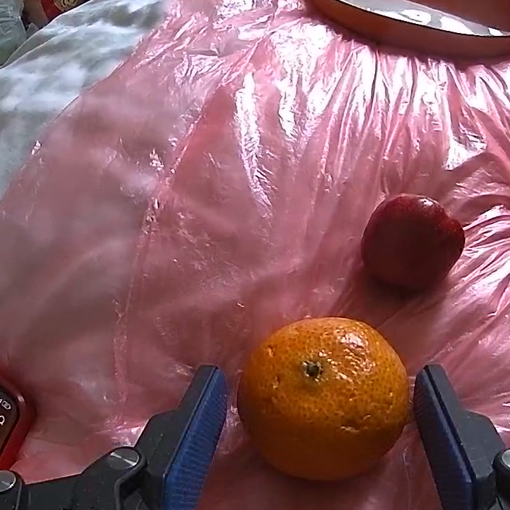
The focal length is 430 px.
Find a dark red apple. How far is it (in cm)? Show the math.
Pixel: (414, 242)
Endpoints: (366, 224), (456, 260)
Apparent size = √((456 − 366)² + (260 − 224)²) = 97 px
Physical size ≈ 3.2 cm
Distance = focal length × physical size / apparent size = 430 × 3.2 / 97 = 14.2 cm
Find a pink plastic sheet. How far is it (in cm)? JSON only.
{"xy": [192, 210], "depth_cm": 14.3}
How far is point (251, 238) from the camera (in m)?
0.141
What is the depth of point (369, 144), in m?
0.173
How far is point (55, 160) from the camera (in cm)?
15.3
